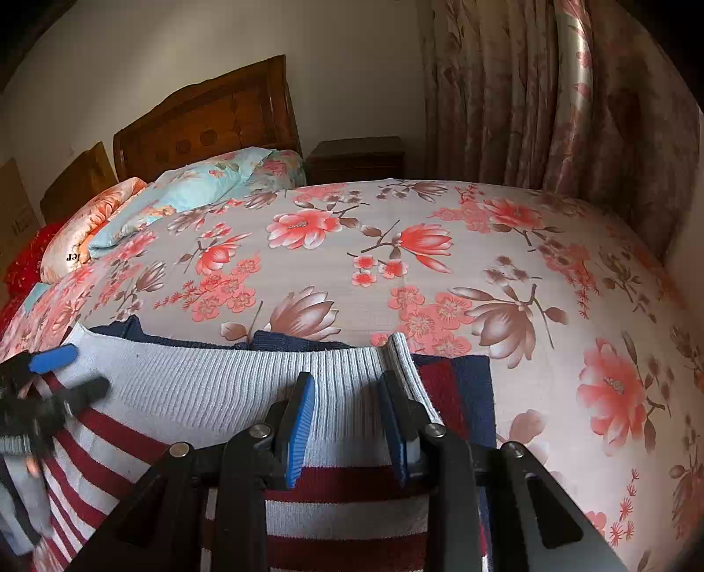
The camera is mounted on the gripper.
How far is the spot at (407, 265) located from the striped sweater at (211, 386)? [centimeters] Digits only.
Answer: 16.0
So how far away from us is the spot at (199, 338) in this picture? [centimeters] Digits only.
Answer: 17.8
How far is it from the spot at (515, 246) over to the flowered bed at (439, 263)? [centimeters] Digits only.
Answer: 8.2
